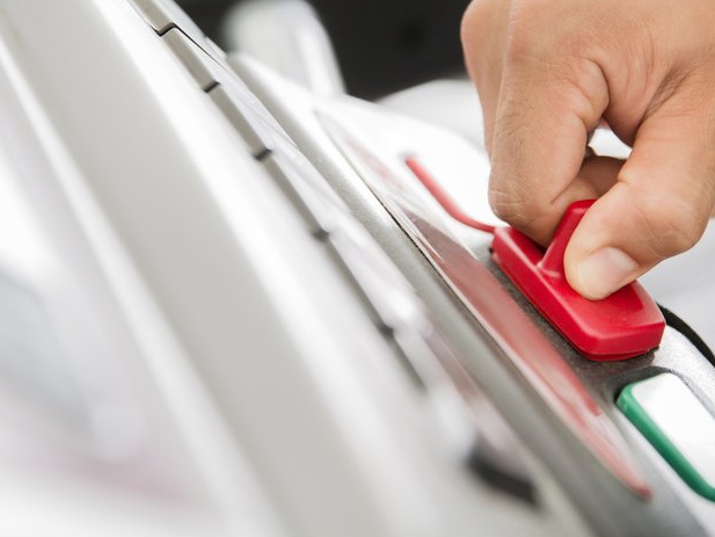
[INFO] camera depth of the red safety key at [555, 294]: 27 cm
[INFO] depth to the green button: 24 cm
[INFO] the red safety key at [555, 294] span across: 3 cm
